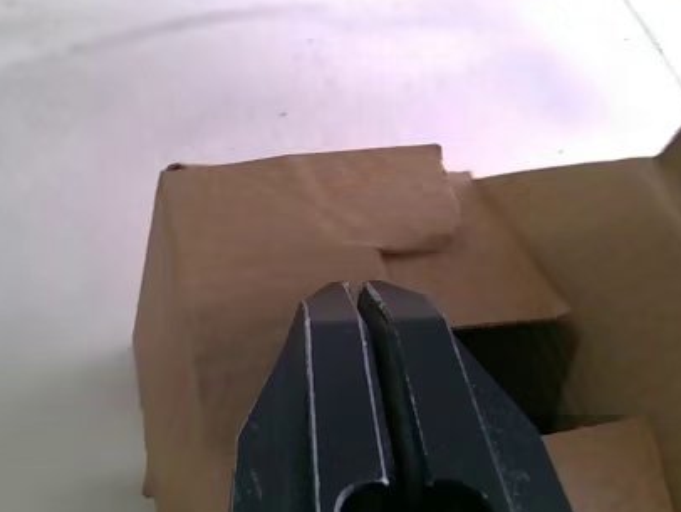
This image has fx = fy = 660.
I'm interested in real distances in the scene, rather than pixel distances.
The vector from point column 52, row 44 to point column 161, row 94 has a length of 4cm.
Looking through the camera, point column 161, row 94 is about 21cm away.
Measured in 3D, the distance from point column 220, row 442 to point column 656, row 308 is 7cm.
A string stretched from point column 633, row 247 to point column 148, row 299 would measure 9cm.
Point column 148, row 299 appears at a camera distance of 13cm.
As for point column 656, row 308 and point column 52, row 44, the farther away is point column 52, row 44.
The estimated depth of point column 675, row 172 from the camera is 11cm.
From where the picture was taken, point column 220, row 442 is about 9cm away.
